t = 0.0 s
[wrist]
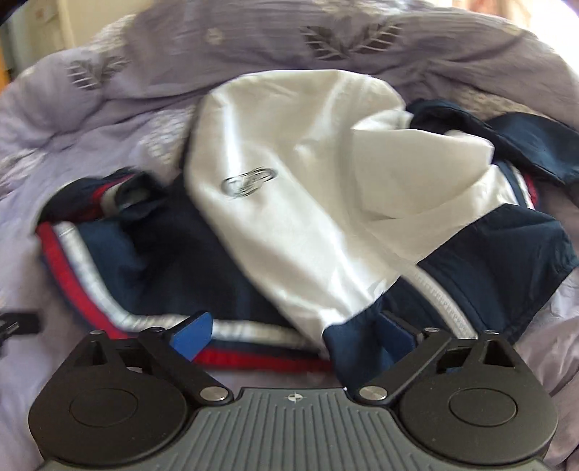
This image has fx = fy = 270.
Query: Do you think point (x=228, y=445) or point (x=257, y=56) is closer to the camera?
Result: Point (x=228, y=445).
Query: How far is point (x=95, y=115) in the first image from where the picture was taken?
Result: 0.392 metres.
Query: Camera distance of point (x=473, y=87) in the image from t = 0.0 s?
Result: 0.310 metres.
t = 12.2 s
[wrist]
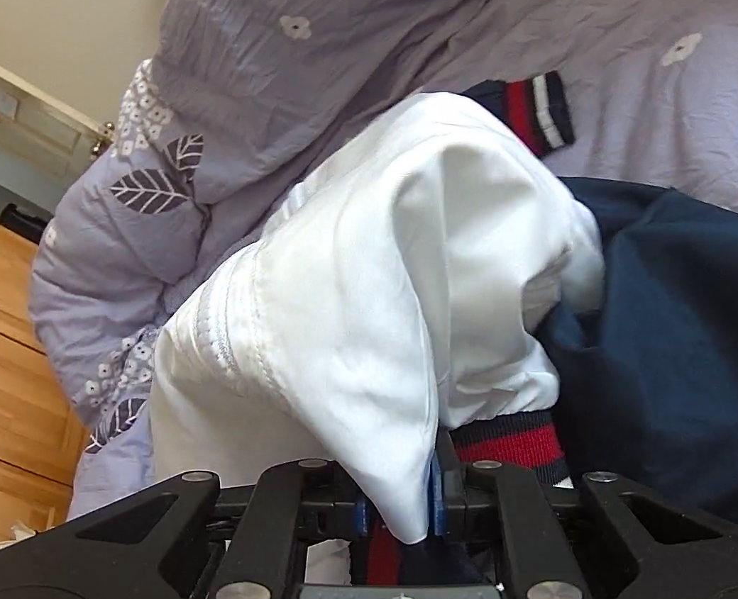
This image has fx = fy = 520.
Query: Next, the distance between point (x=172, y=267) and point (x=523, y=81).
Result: 0.533 metres.
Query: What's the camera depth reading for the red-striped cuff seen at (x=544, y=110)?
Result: 0.351 metres.
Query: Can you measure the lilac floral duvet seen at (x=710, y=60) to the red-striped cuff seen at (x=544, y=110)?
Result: 0.131 metres.
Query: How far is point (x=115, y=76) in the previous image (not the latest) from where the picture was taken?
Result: 0.364 metres.
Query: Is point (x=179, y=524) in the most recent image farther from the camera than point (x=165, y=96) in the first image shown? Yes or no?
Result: No.
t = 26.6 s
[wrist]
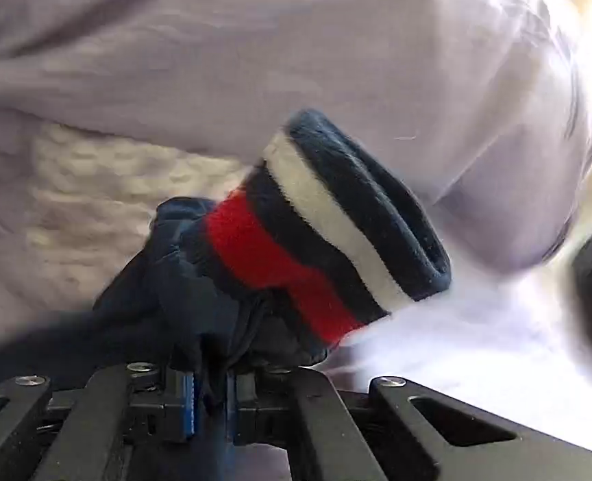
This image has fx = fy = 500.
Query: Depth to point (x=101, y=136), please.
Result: 0.260 metres.
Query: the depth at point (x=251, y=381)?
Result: 0.098 metres.
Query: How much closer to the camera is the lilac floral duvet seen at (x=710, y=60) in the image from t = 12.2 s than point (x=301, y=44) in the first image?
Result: 0.131 metres.
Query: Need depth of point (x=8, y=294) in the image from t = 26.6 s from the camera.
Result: 0.257 metres.
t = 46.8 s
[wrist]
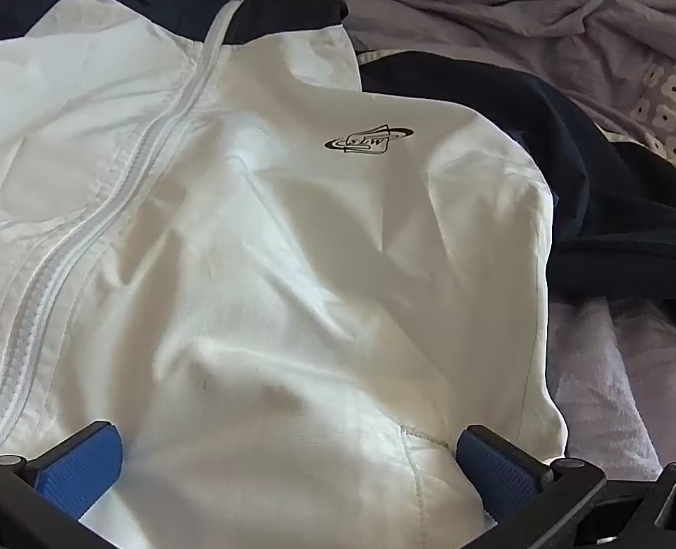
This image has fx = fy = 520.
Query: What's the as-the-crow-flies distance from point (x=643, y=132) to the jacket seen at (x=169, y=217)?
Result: 0.343 metres.
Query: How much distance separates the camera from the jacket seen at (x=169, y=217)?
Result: 0.183 metres.
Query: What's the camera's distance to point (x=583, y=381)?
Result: 0.171 metres.
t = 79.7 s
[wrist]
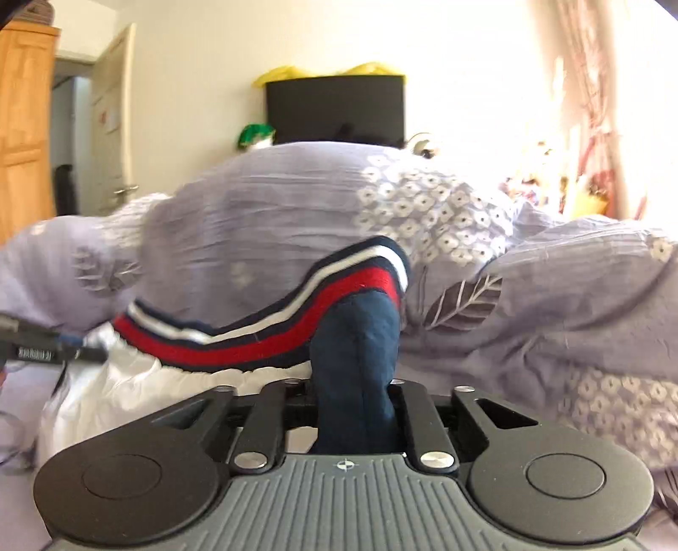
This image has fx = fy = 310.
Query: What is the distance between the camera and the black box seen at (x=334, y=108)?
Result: 1.740 metres.
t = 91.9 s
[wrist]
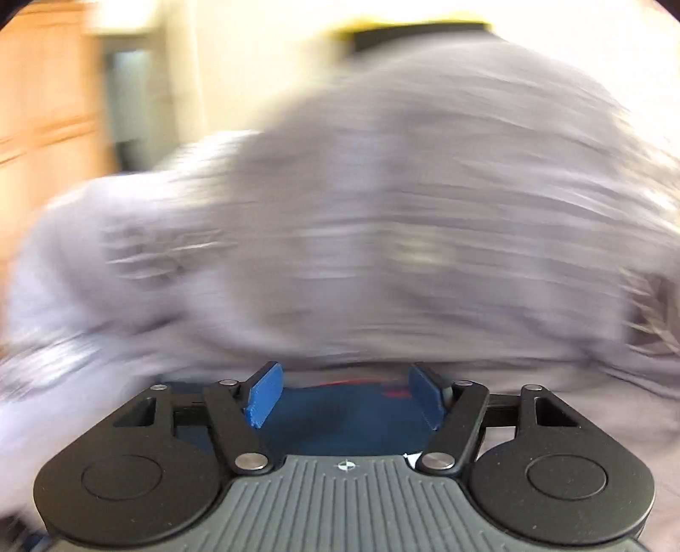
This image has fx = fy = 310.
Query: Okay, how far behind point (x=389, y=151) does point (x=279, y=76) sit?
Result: 1.328 metres.
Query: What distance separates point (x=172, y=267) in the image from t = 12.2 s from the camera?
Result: 0.707 metres.
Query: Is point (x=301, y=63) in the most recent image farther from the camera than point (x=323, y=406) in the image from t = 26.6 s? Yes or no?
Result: Yes.
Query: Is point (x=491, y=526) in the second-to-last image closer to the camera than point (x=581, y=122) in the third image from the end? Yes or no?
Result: Yes.
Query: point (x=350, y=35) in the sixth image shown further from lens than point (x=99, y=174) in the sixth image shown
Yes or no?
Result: Yes.
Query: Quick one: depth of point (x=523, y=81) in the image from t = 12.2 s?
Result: 0.373 metres.
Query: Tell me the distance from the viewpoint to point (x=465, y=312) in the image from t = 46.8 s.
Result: 0.167 metres.
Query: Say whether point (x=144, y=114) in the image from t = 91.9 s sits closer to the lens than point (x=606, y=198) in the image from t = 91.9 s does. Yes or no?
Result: No.
